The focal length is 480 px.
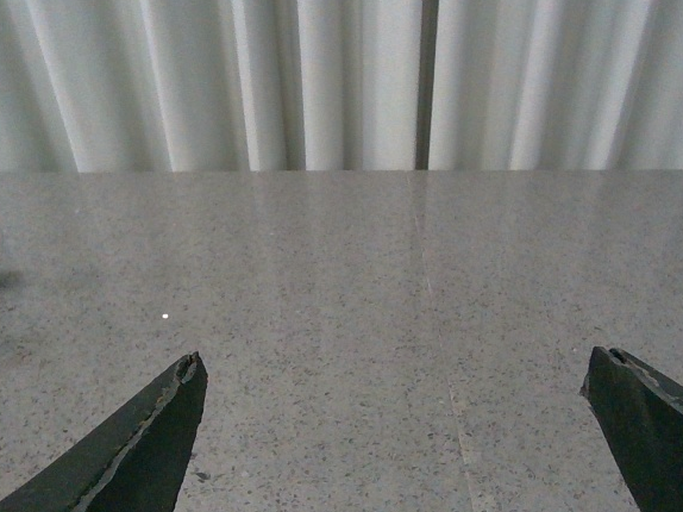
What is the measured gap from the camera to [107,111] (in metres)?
0.688

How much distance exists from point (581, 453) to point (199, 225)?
0.425m

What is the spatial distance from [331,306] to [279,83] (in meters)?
0.398

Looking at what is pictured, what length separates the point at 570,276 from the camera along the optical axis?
428 millimetres

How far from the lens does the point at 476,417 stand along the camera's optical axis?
291 millimetres

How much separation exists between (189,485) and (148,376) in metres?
0.097

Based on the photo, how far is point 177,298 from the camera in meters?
0.408

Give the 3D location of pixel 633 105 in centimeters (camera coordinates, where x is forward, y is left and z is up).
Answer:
(64.3, -40.0, 20.6)

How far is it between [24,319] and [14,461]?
0.151 meters

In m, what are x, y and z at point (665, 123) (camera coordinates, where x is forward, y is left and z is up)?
(0.658, -0.455, 0.186)

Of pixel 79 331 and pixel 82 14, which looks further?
pixel 82 14

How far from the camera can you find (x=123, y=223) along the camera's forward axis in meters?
0.542

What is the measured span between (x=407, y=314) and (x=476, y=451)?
13.2 cm

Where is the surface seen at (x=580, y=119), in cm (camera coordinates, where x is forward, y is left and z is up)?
(66.6, -33.8, 19.3)

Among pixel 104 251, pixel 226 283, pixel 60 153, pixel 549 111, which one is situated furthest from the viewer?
pixel 60 153

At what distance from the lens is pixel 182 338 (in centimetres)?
36.1

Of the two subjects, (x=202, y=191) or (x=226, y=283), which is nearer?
(x=226, y=283)

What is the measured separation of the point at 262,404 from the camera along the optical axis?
11.94 inches

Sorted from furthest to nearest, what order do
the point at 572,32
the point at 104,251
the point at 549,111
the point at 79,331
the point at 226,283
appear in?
the point at 549,111 → the point at 572,32 → the point at 104,251 → the point at 226,283 → the point at 79,331

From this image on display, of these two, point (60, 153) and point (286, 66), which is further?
point (60, 153)

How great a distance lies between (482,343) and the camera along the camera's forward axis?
0.350m

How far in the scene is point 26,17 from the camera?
62.4cm

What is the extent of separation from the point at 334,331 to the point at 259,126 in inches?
16.01
